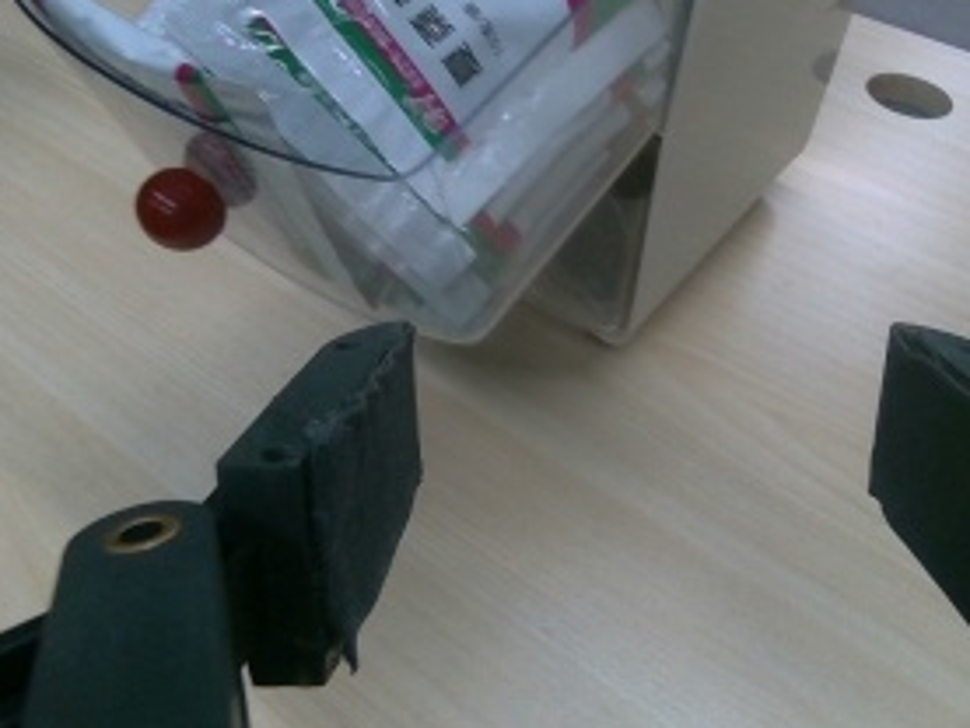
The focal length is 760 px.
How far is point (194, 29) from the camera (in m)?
0.14
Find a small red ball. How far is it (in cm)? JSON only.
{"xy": [176, 204], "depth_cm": 15.1}
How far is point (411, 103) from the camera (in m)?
0.14
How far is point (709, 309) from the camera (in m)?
0.30
